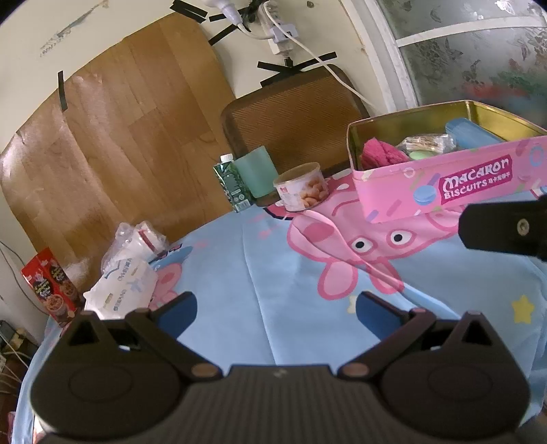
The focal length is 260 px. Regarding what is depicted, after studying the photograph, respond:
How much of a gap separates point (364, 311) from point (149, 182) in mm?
605

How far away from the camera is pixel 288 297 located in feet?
0.83

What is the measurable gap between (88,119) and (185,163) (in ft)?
0.99

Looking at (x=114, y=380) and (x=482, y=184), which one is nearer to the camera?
(x=114, y=380)

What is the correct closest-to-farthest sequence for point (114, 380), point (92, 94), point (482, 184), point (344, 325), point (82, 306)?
point (114, 380) → point (344, 325) → point (482, 184) → point (92, 94) → point (82, 306)

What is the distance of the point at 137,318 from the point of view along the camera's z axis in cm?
8.2

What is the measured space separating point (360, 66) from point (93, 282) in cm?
100.5

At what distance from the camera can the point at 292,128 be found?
59.0 cm

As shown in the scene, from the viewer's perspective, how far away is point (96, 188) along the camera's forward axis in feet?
1.75

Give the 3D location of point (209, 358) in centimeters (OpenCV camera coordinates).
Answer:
(-6.9, 12.3, 22.0)

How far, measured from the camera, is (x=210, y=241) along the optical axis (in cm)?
47.1

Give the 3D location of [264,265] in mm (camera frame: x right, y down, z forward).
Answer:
(-20, 43, 322)

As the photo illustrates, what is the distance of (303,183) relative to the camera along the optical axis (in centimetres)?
39.3

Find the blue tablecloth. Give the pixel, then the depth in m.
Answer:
(260, 273), 0.310 m

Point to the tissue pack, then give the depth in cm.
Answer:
(121,290), 32.2 cm

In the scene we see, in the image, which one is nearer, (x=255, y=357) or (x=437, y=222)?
(x=255, y=357)

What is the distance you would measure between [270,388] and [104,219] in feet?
2.32

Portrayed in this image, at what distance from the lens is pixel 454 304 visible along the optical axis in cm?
16.4

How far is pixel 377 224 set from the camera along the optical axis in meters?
0.29
